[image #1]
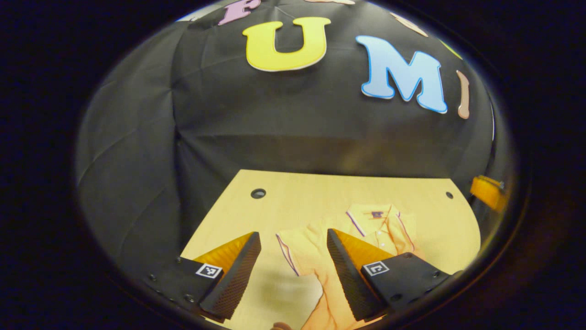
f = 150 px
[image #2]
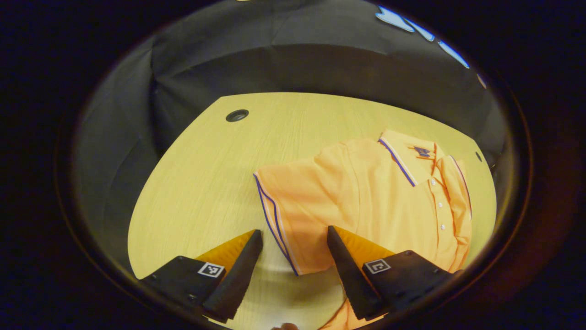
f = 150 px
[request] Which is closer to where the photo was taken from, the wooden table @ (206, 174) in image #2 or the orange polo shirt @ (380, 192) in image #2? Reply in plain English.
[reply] The orange polo shirt, it seems.
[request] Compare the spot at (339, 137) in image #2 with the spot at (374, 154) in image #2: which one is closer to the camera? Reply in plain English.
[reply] Going with the spot at (374, 154) in image #2.
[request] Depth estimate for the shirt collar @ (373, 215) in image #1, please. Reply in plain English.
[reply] Its depth is about 38.2 cm.
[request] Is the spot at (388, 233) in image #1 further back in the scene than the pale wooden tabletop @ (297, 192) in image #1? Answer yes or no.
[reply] No
